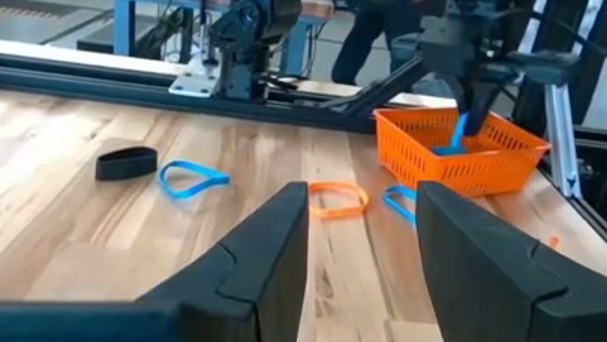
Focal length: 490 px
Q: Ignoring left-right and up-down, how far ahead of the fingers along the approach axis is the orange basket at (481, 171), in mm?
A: 322 mm forward.
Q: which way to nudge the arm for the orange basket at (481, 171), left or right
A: Confirmed: right.
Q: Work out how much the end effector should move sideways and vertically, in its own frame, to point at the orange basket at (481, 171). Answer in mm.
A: Go 139 mm right and 148 mm down.
